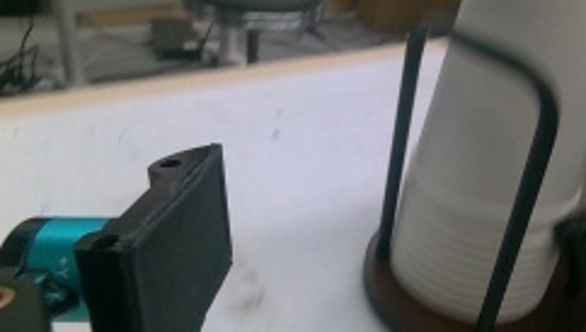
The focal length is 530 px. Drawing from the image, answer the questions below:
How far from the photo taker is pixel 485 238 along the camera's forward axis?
0.194 m

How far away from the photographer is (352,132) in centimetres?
38.4

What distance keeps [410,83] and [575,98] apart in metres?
0.061

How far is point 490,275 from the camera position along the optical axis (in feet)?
0.654

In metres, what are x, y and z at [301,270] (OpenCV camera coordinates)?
(0.005, 0.050, 0.256)

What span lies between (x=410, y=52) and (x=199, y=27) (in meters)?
2.273

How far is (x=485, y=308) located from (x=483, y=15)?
0.354 ft

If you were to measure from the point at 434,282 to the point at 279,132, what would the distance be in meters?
0.191

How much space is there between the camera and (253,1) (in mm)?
1117

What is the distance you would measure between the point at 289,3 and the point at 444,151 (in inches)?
39.58

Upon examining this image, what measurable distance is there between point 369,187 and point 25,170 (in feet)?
0.646

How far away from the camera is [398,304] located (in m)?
0.222

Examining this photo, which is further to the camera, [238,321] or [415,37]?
[238,321]

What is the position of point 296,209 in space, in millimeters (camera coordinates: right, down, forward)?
(3, 25, 299)

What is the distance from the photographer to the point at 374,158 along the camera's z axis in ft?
1.159

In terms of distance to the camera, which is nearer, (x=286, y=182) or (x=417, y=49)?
(x=417, y=49)

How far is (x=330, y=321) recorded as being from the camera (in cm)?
22.9

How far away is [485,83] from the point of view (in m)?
0.176

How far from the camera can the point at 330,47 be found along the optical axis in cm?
244.1

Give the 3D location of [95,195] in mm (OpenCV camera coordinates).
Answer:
(-105, 16, 303)

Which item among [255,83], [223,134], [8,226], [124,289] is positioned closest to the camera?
[124,289]

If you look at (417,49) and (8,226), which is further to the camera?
(8,226)

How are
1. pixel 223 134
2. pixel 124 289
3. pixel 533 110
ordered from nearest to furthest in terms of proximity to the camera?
pixel 124 289
pixel 533 110
pixel 223 134
